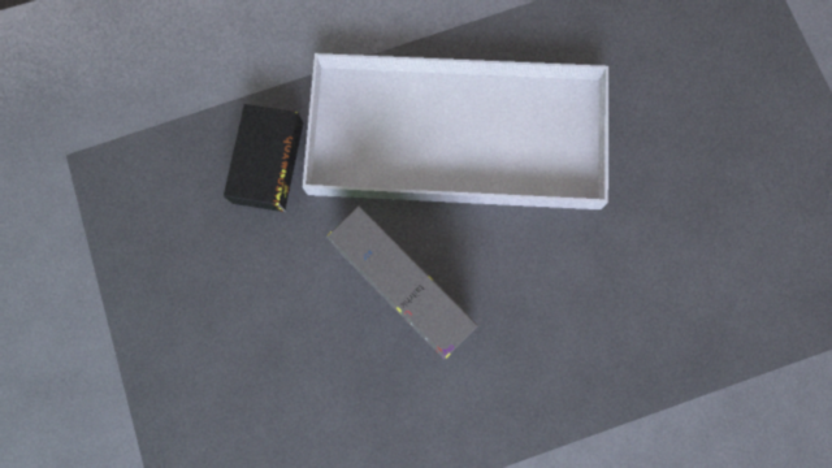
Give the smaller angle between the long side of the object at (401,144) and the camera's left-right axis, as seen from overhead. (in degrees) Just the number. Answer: 3
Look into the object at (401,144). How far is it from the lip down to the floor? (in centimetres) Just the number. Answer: 2.1
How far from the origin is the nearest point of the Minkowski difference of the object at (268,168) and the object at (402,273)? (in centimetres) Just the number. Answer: 5.4
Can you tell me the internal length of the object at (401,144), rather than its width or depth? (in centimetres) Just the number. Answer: 22.0
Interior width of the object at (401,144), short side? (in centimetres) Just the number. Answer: 10.2
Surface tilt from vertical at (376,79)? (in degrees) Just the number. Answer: 90
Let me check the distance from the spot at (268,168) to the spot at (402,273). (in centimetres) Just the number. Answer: 13.9
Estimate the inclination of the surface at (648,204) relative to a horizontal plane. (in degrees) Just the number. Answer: 0
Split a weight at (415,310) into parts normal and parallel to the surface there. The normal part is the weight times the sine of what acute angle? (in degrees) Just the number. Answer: 90
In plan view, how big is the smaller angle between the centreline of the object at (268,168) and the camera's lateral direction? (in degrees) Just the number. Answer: 81
